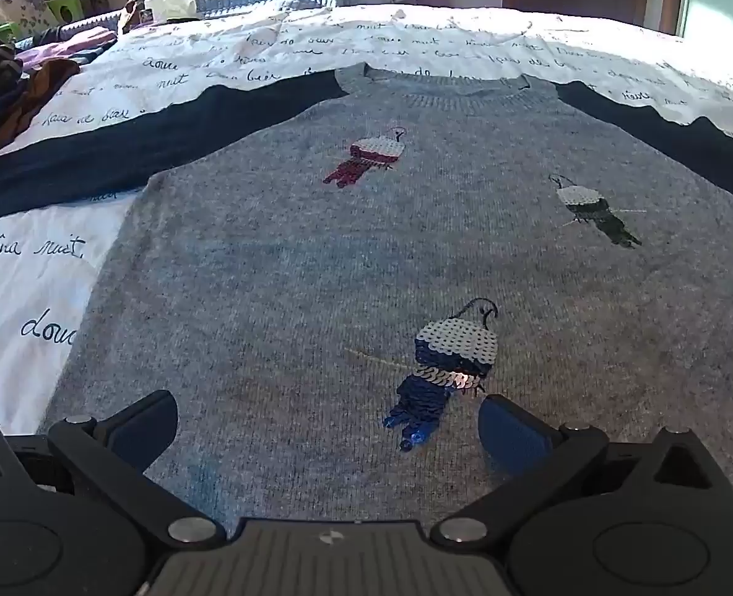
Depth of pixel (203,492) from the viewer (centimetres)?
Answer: Approximately 15.0 cm.
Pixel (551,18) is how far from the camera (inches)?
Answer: Approximately 24.7 in.
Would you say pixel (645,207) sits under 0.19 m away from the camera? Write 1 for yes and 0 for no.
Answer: 0
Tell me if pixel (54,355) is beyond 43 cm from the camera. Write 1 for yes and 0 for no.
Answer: 0
